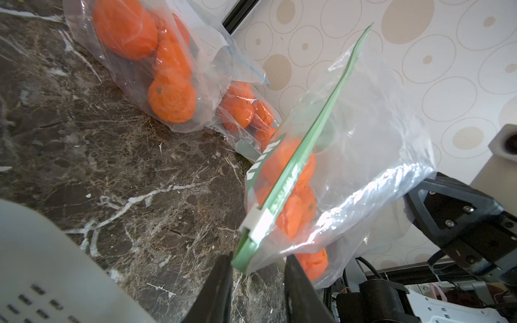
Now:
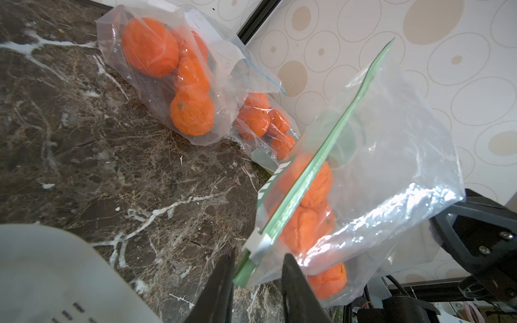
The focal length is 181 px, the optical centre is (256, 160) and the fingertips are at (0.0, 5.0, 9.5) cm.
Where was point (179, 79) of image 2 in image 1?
[158, 61]
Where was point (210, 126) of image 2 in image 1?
[191, 113]
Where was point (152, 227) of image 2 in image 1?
[128, 215]
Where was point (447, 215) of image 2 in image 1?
[419, 191]
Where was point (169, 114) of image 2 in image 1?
[147, 99]
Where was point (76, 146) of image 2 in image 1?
[39, 127]
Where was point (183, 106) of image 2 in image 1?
[162, 91]
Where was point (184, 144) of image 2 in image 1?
[163, 132]
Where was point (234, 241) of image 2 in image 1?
[216, 230]
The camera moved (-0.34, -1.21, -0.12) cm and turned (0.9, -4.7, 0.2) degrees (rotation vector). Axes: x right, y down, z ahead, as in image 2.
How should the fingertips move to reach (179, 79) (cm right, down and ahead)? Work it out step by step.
Match in image 1: (158, 61)
Lens distortion: small, but non-square pixels can throw off triangulation
Depth ≈ 25.6 cm
Right of the camera ≈ -10.9 cm
Down from the camera ≈ -10.8 cm
Offset = (right, down, depth) - fingertips = (-10.9, -10.8, 25.6) - (0.0, 5.0, 9.5) = (-10.9, -15.8, 16.1) cm
Between the fingers? no
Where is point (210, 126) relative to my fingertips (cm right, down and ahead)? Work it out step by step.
Match in image 1: (191, 113)
Lens distortion: small
With the camera's turn undone = (191, 113) rotated by (-0.9, 4.7, -0.2) degrees = (207, 117)
Parallax in y = 117 - 126 = -9 px, too small to triangulate
Depth ≈ 27.5 cm
Right of the camera ≈ -7.0 cm
Down from the camera ≈ -4.9 cm
Offset = (right, down, depth) - fingertips = (-7.0, -4.9, 27.5) - (0.0, 5.0, 9.5) = (-7.0, -9.9, 18.0) cm
Between the fingers? no
